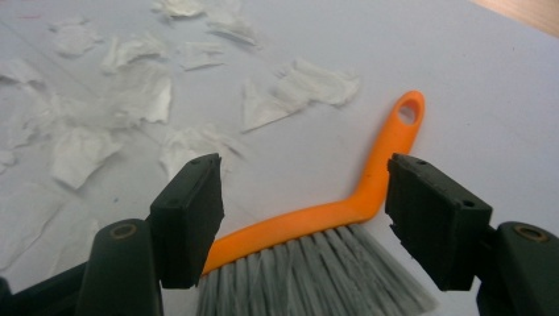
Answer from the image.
Find the distance between the brush seen at [317, 223] and the camera.
=> 170 mm
Find out if pixel [439, 153] is farther than 320 mm from the camera
=> nope
Which is further into the scene, pixel [272, 211] or pixel [357, 295]?
=> pixel [272, 211]
depth of pixel [334, 41]
=> 255 mm
Are the camera and pixel [530, 103] separated by more than 100 mm?
=> yep
